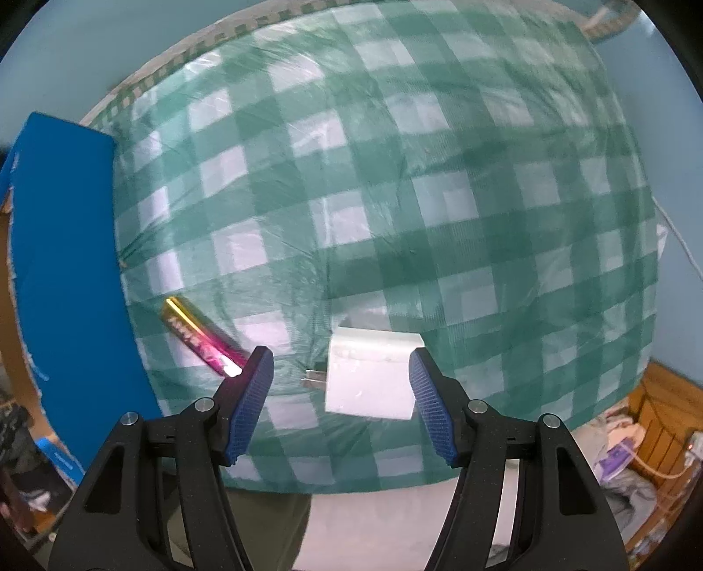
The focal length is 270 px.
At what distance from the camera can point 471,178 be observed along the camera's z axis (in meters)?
0.142

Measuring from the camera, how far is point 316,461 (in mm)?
178

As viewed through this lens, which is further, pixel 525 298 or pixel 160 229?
pixel 160 229

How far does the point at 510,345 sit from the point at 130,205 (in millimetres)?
310

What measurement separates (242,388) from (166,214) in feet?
0.514

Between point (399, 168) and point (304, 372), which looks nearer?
point (399, 168)

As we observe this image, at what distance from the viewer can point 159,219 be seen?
0.170 meters

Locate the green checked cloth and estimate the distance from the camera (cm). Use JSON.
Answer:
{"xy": [396, 198], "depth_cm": 15.0}

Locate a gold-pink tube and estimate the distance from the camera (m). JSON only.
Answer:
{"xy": [200, 335], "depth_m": 0.165}

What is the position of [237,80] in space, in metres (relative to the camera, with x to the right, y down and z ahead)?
(-0.077, -0.153, 0.150)

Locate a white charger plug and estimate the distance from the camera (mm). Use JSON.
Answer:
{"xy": [374, 378], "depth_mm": 136}

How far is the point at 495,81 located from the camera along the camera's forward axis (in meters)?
0.128

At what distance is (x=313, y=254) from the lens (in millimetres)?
160

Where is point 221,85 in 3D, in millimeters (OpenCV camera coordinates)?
(-91, -153, 152)

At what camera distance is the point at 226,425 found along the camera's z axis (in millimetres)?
67

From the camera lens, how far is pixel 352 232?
0.155 metres

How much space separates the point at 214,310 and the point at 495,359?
0.633 ft

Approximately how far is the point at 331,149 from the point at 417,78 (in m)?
0.080

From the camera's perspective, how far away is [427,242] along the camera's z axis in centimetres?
15.1

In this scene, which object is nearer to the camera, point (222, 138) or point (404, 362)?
point (404, 362)
